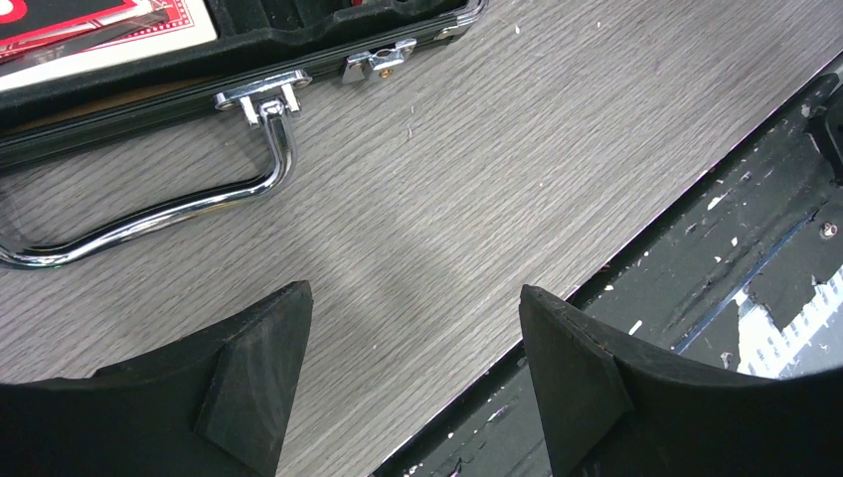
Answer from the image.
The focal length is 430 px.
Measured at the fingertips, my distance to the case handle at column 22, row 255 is one hundred thirty-seven millimetres.
